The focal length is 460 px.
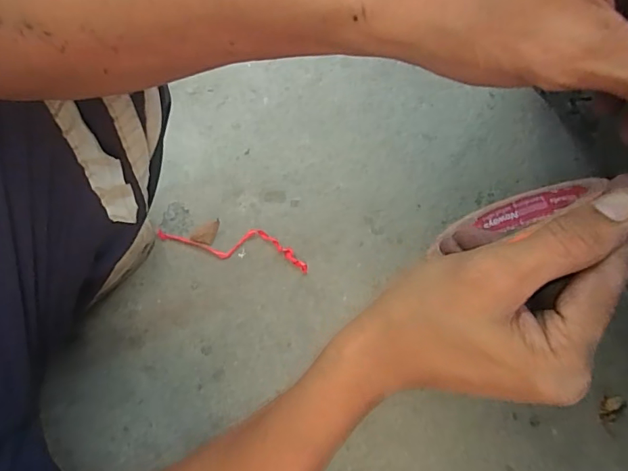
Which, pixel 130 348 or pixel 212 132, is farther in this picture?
pixel 212 132

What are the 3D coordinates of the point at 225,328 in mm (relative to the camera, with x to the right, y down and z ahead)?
(-119, 124, 611)

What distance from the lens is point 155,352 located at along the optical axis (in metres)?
0.603

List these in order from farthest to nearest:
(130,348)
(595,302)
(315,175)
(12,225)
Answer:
(315,175)
(130,348)
(12,225)
(595,302)

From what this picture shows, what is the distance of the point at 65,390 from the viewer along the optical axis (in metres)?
0.583

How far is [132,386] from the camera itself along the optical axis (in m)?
0.591

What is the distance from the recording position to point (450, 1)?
171 millimetres

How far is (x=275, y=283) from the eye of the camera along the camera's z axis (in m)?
0.626

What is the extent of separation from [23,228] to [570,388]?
0.314m

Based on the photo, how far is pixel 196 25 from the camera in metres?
0.196

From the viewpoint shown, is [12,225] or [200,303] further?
[200,303]

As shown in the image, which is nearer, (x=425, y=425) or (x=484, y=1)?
(x=484, y=1)

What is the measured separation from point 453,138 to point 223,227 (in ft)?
1.161

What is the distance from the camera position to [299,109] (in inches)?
26.61

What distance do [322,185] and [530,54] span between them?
0.497 meters

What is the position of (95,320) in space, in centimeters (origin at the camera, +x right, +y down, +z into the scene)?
(-29.1, 11.3, 60.0)

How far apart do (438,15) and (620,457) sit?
0.649 meters

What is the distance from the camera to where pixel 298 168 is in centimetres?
66.2

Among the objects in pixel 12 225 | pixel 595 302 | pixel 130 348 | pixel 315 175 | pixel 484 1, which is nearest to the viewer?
pixel 484 1

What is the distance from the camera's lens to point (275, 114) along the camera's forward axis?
673mm

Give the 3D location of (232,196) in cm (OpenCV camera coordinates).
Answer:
(-11.6, -5.5, 65.3)

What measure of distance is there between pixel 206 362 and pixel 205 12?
0.494 m
